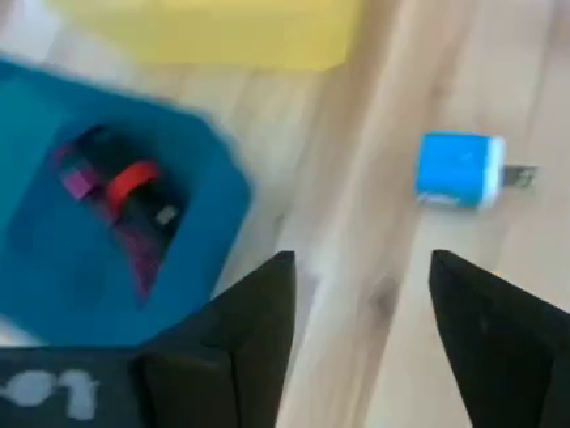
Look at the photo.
I can touch the light-blue charger block located at <460, 157> with my fingertips by moving 0.053m right, 0.003m up and 0.102m forward.
